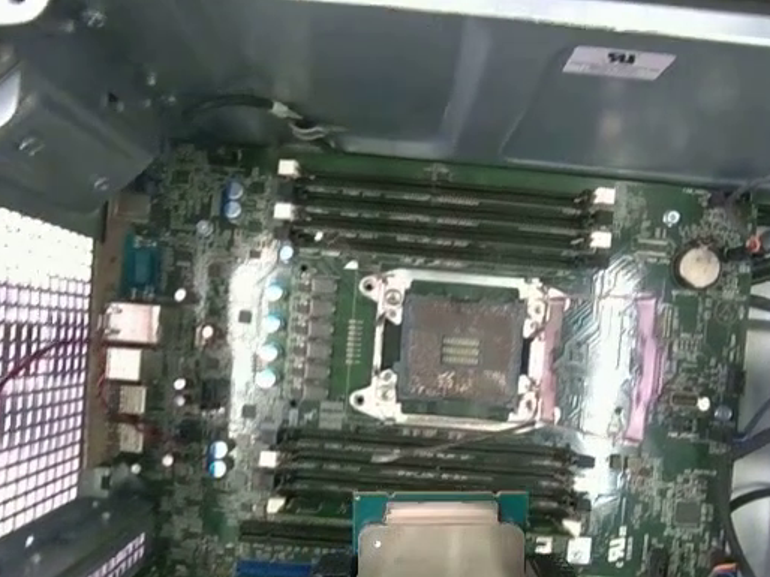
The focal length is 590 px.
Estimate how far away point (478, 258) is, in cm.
29.0
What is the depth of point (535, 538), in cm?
29.3
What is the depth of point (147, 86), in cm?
22.0
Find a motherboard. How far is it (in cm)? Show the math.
Position in the image: (337, 327)
Opposite edges: (100, 389), (737, 401)
Size in pixels = √((737 − 100)² + (401 − 389)²) = 637 px
Actual size ≈ 30.8 cm
Depth = focal length × actual size / size in pixels = 590 × 30.8 / 637 = 28.5 cm
